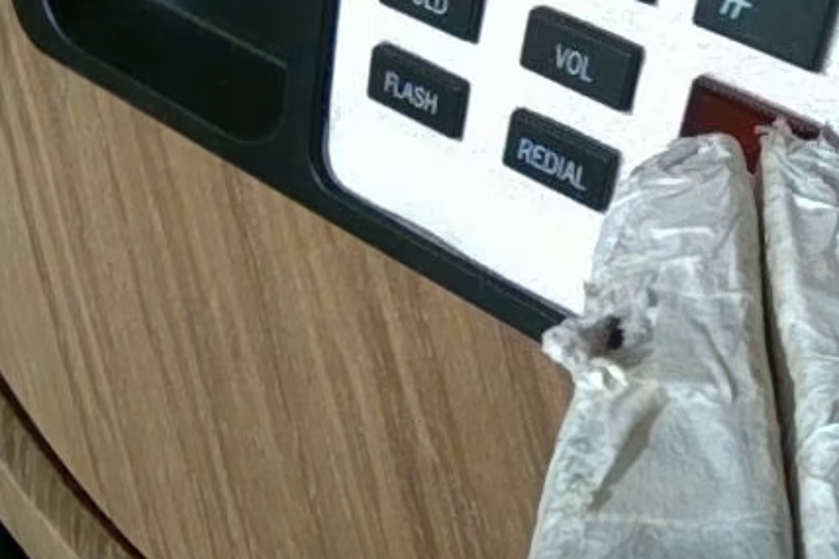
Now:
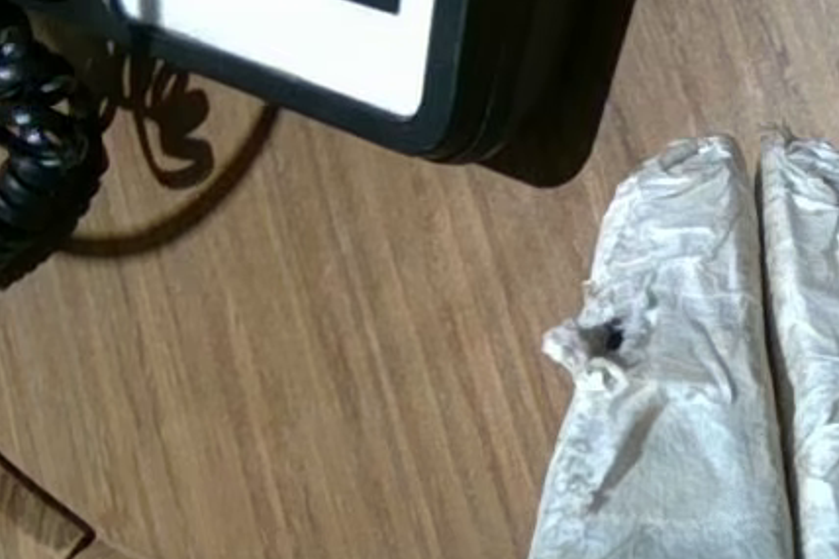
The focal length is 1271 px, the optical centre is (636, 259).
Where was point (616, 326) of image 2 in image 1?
on the gripper
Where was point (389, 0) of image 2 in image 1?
hidden
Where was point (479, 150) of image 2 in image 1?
out of view
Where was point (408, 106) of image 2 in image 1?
hidden
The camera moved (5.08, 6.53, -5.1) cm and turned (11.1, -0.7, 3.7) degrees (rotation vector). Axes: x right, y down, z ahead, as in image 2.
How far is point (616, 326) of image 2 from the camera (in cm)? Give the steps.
Same point in image 1: it moves with the camera, so can't triangulate
Depth ≈ 9.6 cm
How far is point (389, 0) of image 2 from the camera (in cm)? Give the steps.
Same point in image 1: hidden, so can't triangulate
Depth ≈ 18.4 cm
